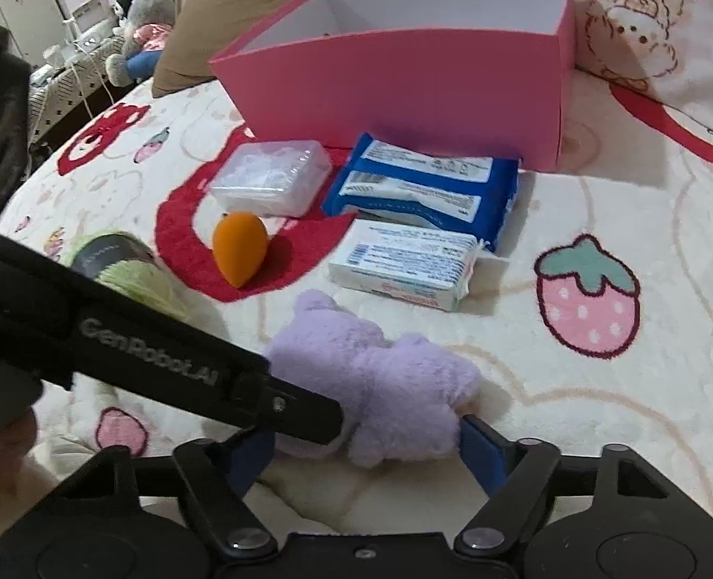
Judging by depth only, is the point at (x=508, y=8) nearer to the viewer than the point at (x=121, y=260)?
nope
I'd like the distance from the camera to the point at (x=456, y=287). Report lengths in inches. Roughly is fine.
Roughly 7 inches.
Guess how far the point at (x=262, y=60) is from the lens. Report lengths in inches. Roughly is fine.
10 inches.
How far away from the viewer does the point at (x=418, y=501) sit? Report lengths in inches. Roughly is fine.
Estimated at 6 inches.
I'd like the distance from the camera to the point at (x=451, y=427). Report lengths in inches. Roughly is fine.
5 inches or so.
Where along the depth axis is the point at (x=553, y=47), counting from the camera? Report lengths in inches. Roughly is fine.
Depth: 7 inches.
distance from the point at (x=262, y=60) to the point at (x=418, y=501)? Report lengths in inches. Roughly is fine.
Roughly 12 inches.
